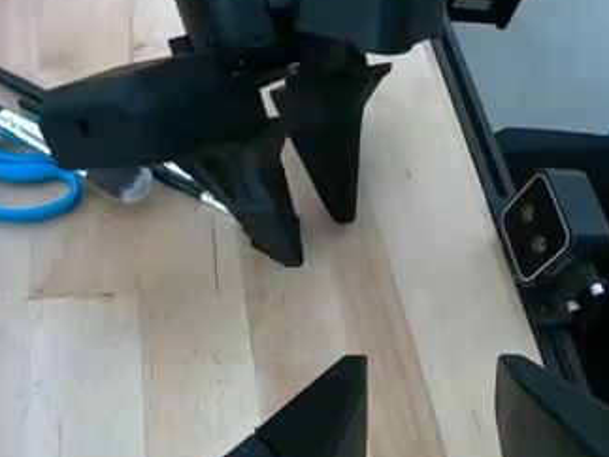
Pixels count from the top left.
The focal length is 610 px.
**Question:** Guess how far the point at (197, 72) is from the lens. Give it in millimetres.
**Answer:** Depth: 228 mm.

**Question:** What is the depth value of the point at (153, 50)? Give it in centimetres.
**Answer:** Roughly 36 cm.

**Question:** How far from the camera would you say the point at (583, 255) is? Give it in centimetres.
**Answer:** The point at (583, 255) sits about 27 cm away.

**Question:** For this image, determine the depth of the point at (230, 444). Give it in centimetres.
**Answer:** Its depth is about 25 cm.

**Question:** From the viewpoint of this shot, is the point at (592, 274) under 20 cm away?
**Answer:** no

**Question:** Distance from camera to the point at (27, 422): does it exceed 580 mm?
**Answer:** no

